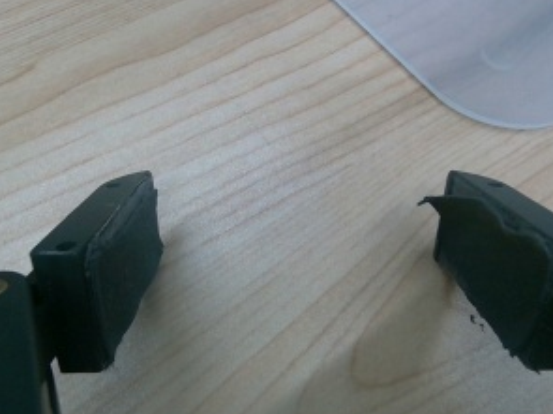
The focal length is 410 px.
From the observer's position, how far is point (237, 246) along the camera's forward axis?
10.8 cm

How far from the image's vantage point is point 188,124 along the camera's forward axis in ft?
0.404

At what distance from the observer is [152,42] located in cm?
13.6

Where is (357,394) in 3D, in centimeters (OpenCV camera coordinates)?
(1.9, 4.3, 9.4)

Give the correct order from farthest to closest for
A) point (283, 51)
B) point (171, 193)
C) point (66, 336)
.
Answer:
point (283, 51)
point (171, 193)
point (66, 336)

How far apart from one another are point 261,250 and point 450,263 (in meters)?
0.048

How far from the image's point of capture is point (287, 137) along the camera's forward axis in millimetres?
122

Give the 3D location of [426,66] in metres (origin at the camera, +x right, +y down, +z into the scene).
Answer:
(0.049, -0.046, 0.135)

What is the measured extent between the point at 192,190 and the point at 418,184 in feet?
0.212

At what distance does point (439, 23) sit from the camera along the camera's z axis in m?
0.143

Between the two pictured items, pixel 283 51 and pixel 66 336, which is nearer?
pixel 66 336

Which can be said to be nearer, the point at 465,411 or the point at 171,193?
the point at 465,411

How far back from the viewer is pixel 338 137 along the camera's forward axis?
0.122 metres

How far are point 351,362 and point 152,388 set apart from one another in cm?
4.7

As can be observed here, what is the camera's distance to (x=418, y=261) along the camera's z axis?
10.7 centimetres

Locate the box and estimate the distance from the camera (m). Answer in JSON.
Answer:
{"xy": [520, 42], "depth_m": 0.140}

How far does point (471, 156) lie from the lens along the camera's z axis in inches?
4.76

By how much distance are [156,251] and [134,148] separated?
0.125 ft
